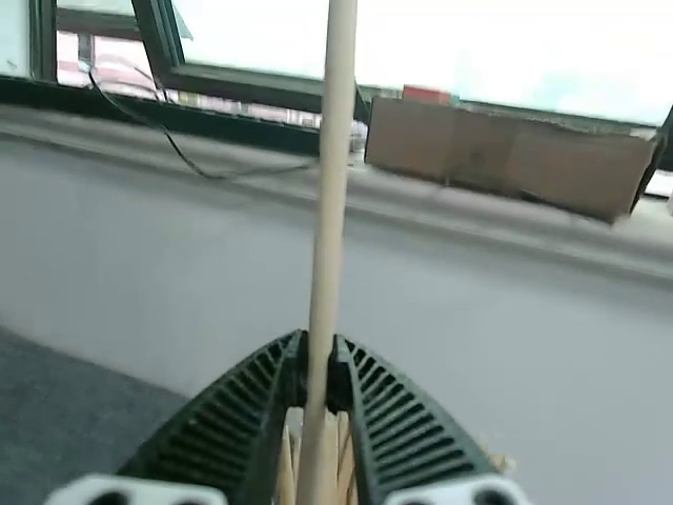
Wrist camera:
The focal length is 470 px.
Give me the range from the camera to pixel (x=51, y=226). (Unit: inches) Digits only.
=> 20.5
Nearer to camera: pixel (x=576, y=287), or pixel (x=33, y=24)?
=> pixel (x=576, y=287)
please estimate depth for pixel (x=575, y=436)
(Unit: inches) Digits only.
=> 14.8
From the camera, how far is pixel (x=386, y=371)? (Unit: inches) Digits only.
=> 4.3
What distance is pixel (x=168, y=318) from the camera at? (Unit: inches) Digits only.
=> 19.4
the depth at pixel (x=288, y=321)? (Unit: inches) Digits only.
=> 17.6
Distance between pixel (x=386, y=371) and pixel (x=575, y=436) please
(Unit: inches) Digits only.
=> 13.3
